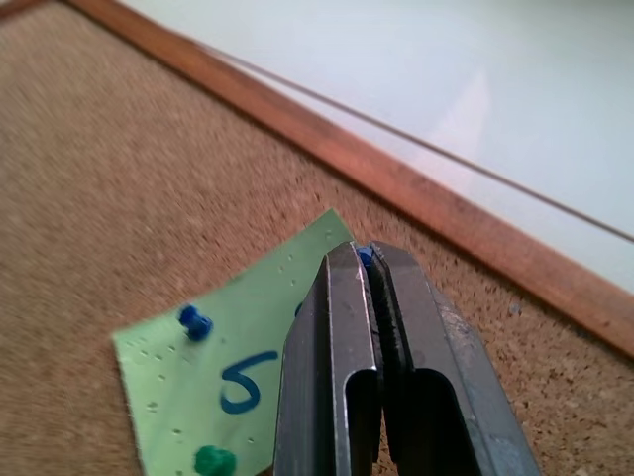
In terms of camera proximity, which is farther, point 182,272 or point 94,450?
point 182,272

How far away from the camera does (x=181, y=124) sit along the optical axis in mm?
165

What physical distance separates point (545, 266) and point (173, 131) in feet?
0.48

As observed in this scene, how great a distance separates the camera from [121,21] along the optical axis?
209 mm

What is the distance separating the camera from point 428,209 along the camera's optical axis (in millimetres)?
133

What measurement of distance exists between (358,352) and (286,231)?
7.7cm

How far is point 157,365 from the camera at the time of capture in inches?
4.36

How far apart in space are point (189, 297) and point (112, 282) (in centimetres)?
2.8

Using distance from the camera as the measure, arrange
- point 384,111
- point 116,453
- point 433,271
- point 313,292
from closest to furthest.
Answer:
point 313,292 → point 116,453 → point 433,271 → point 384,111

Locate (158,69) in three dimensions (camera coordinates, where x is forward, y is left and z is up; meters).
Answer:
(0.187, 0.075, 0.081)

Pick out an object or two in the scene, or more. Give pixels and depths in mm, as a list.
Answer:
- blue pushpin (366, 256): 90 mm

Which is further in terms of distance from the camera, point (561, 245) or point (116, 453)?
point (561, 245)

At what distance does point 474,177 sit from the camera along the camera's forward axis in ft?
0.52

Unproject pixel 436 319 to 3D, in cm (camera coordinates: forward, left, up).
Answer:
(6.6, -2.1, -1.4)

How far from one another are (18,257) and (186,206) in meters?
0.06

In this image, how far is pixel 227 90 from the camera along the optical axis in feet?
0.56

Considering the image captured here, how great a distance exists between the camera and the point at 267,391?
10.6 centimetres

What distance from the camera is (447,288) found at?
120 mm
